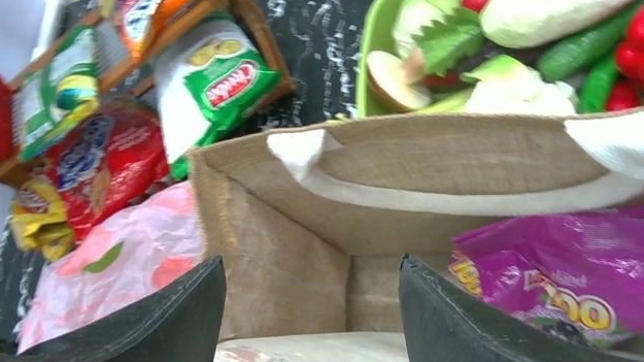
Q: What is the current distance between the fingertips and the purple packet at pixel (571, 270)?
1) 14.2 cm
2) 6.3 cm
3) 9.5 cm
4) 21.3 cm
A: 4
